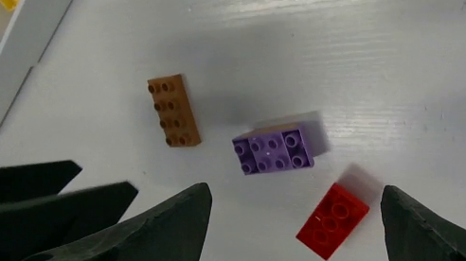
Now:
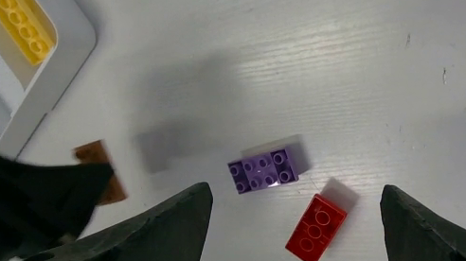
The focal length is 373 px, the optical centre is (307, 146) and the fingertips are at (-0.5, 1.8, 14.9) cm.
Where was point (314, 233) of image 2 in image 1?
[329, 225]
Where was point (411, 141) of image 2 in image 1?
[453, 128]
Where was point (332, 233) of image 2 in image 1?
[351, 227]
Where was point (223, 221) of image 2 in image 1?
[227, 202]
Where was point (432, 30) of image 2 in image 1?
out of view
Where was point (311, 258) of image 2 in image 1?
[324, 251]
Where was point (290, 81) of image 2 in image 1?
[308, 47]
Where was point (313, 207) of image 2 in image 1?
[330, 198]
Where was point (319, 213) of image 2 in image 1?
[336, 205]
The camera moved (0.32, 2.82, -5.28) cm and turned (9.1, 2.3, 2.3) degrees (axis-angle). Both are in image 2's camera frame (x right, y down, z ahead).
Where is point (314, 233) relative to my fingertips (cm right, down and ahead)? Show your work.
Same point in image 1: (329, 225)
Lens distortion: small
With the camera's turn undone = (329, 225) rotated by (-9.1, -2.3, -2.3) degrees = (319, 289)
Disparity in y = 289 - 233 = 56 px
Pixels from centre = 289 - 146 = 143 px
Depth = (focal length · move down - pixels from centre · move ahead) / disparity = (373 · 2.82 - 143 · (-5.28)) / 56 = (1051.86 - (-755.04)) / 56 = 1806.9 / 56 = 32.3 cm
Right of the camera = (x - centre x) · depth / focal length = (314 - 307) · 32.3 / 373 = 0.6 cm
Down from the camera = (y - centre y) · depth / focal length = (233 - 146) · 32.3 / 373 = 7.5 cm
Offset = (right, down, depth) - fingertips = (0.6, 7.5, 32.3) - (-0.5, 1.8, 14.9) = (1.1, 5.7, 17.4) cm
Would closing now pinch that exact spot? no
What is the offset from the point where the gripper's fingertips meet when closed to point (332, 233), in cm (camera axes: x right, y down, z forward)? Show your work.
Same point in image 1: (351, 227)
Lens distortion: small
With the camera's turn undone = (351, 227) rotated by (-9.1, -2.3, -2.3) degrees = (342, 290)
Disparity in y = 290 - 233 = 57 px
Pixels from centre = 290 - 146 = 144 px
Depth = (focal length · move down - pixels from centre · move ahead) / disparity = (373 · 2.82 - 144 · (-5.28)) / 57 = (1051.86 - (-760.32)) / 57 = 1812.18 / 57 = 31.8 cm
Right of the camera = (x - centre x) · depth / focal length = (332 - 307) · 31.8 / 373 = 2.1 cm
Down from the camera = (y - centre y) · depth / focal length = (233 - 146) · 31.8 / 373 = 7.4 cm
Offset = (right, down, depth) - fingertips = (2.1, 7.4, 31.8) - (-0.5, 1.8, 14.9) = (2.6, 5.6, 16.9) cm
Would closing now pinch that exact spot? no
